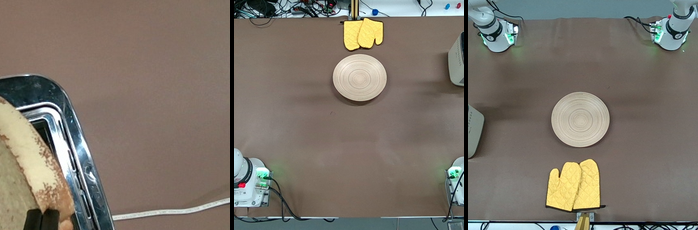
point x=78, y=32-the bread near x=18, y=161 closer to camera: The bread near x=18, y=161.
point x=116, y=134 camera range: 20.2 inches.
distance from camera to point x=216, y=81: 23.9 inches.
